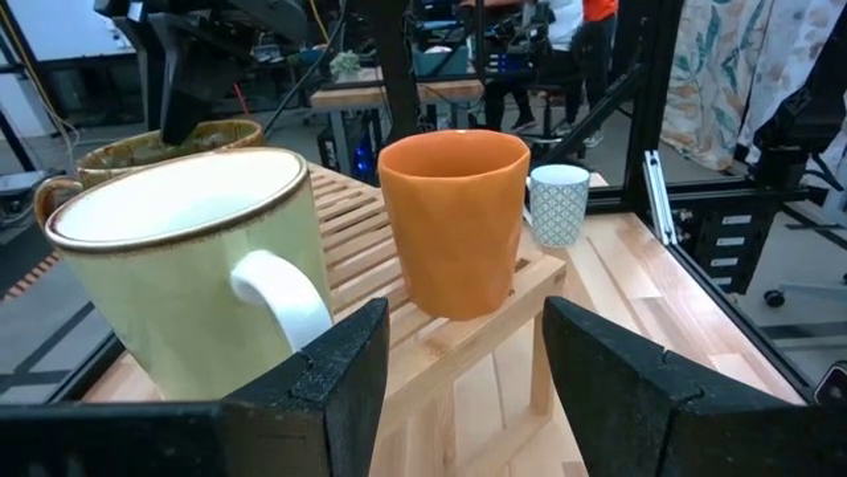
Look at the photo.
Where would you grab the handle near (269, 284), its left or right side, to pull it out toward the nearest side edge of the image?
Left

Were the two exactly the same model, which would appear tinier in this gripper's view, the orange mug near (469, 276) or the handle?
The orange mug

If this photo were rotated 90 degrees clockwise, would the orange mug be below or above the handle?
Below

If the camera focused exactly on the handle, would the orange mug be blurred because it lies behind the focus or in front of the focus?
Behind the focus

